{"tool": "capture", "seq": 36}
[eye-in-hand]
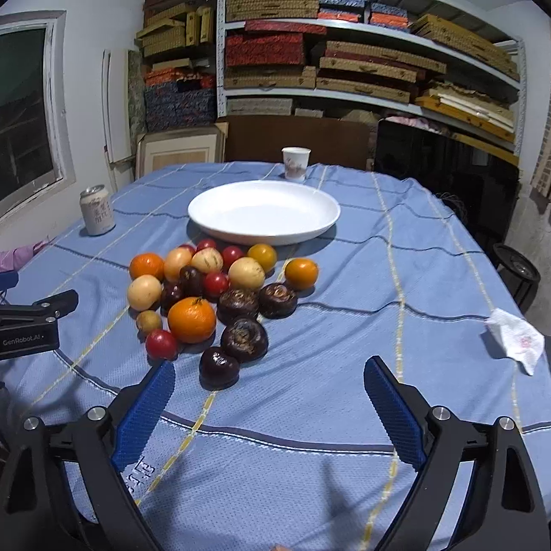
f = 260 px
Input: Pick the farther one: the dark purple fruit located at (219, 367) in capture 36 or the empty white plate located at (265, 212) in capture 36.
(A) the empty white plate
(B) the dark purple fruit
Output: A
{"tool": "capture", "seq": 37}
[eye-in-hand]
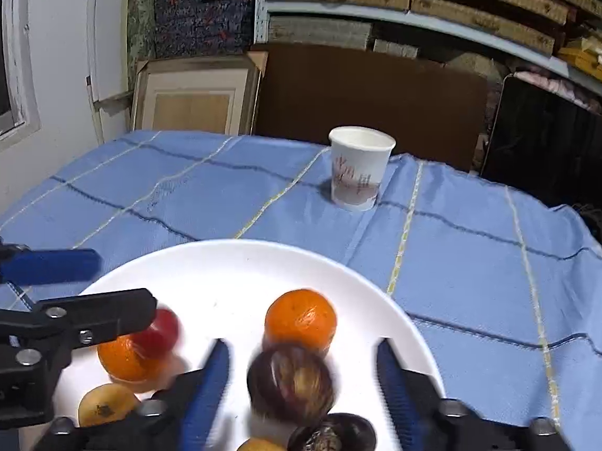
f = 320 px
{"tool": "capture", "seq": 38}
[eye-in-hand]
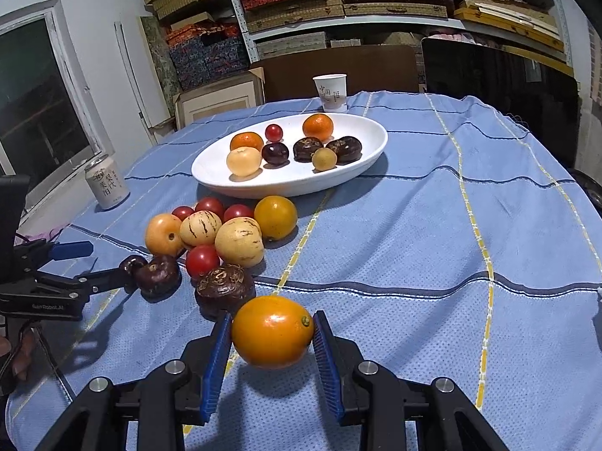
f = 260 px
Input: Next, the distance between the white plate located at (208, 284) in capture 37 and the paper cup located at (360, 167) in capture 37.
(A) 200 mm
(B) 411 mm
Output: A
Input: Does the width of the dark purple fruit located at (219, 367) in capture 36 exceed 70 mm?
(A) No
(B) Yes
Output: A
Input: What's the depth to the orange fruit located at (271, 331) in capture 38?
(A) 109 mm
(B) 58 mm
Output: A
